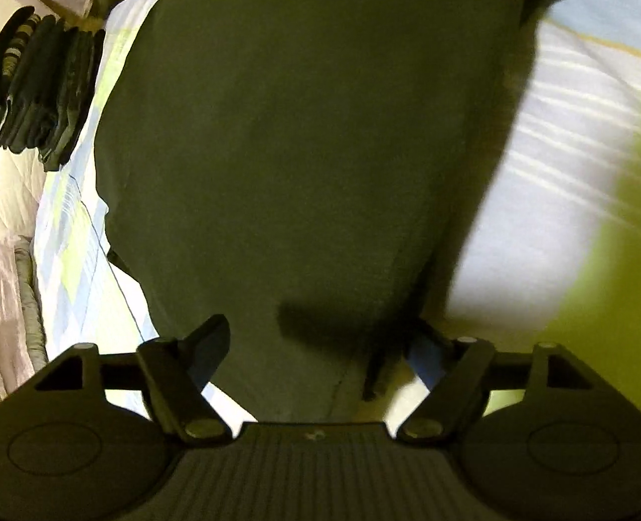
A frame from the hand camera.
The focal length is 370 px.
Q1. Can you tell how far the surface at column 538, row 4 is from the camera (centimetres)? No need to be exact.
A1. around 12 centimetres

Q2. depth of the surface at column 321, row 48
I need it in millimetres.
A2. around 194 millimetres

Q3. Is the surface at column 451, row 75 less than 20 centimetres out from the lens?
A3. yep

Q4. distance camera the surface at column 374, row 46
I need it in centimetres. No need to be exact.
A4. around 17 centimetres

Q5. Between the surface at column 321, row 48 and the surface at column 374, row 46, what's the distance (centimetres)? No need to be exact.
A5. around 4 centimetres

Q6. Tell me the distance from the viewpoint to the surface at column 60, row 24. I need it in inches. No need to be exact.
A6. around 28 inches

